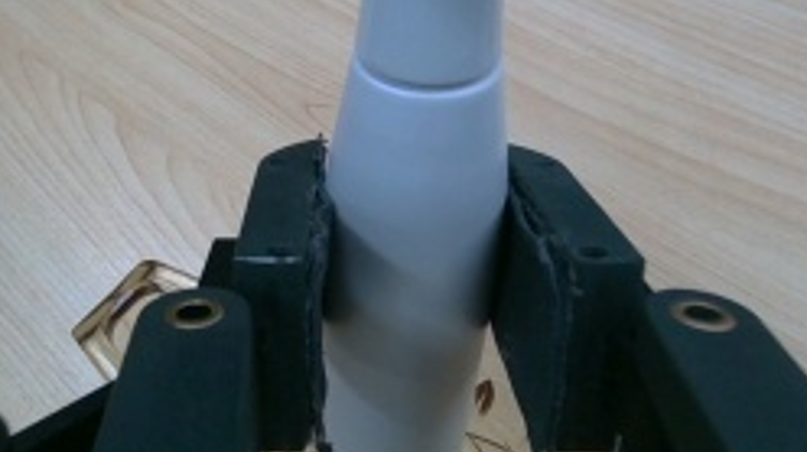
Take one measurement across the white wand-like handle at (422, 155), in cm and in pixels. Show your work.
Real size ≈ 2.1 cm
Edge pixels: (333, 154), (506, 157)
Size in the image = √((506 - 333)² + (157 - 154)²) = 173 px
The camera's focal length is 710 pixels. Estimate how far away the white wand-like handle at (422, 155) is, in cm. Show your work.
Distance = focal length · real size / size in the image = 710 · 2.1 / 173 = 8.6 cm
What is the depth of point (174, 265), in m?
0.23
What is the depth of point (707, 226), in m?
0.24
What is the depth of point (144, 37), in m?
0.31
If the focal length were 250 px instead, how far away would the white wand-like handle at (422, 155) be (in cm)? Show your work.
Distance = focal length · real size / size in the image = 250 · 2.1 / 173 = 3.0 cm
